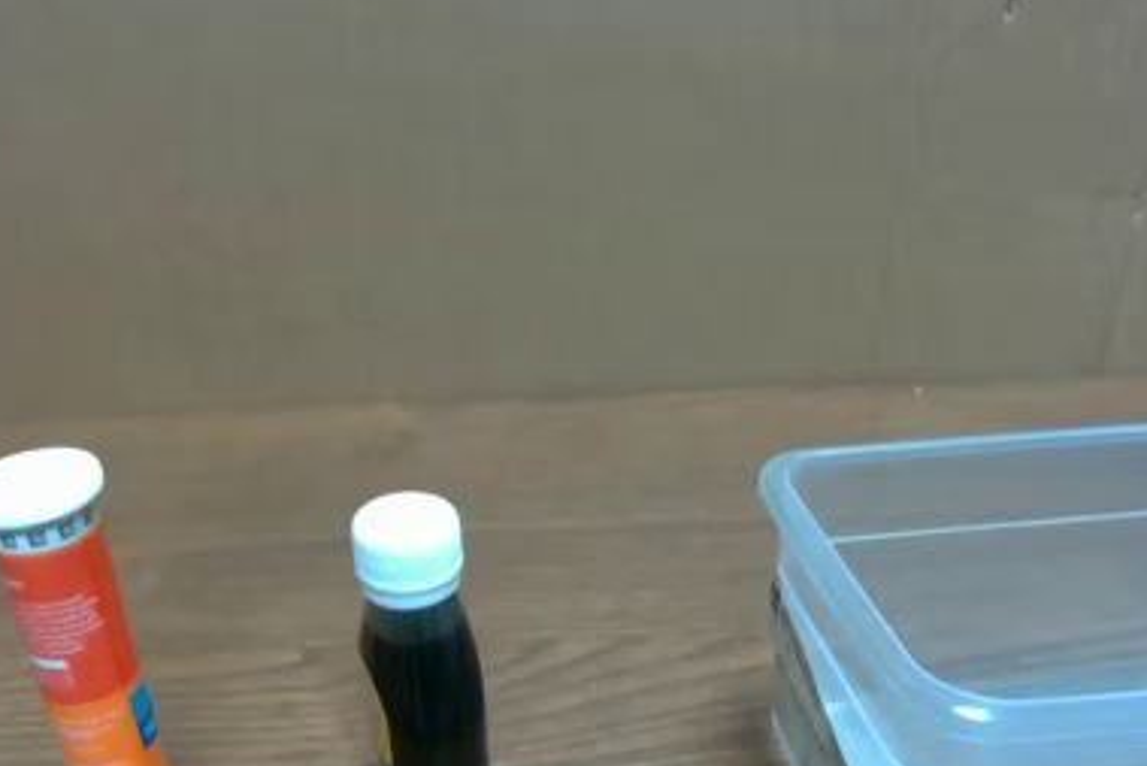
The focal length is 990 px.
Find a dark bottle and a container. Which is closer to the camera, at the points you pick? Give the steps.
Dark bottle: at (416, 637), depth ≈ 26.8 cm
Container: at (1121, 625), depth ≈ 36.8 cm
Compare the depths: 26.8 < 36.8
Closer to the camera: dark bottle
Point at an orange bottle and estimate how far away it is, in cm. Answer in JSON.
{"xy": [25, 501], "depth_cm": 23.8}
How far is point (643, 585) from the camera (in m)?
0.432
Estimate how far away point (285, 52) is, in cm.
52.0
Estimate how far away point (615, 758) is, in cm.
34.2
